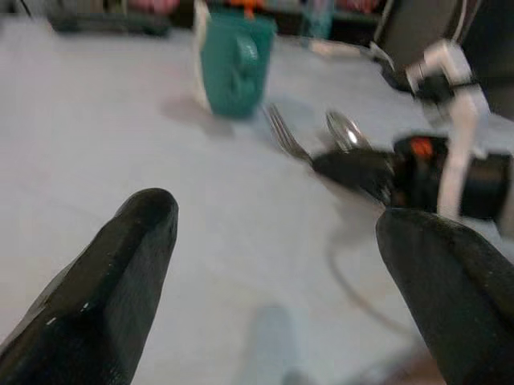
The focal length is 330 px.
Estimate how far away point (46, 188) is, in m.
0.222
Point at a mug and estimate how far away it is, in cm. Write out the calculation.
Position in the image: (235, 60)
Opposite edges: (198, 57), (267, 70)
Size in the image = √((267 − 198)² + (70 − 57)²) = 70 px
Physical size ≈ 7.0 cm
Distance from the camera = focal length × physical size / size in the image = 330 × 7.0 / 70 = 33.0 cm
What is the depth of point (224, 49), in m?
0.309
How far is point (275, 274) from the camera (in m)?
0.192
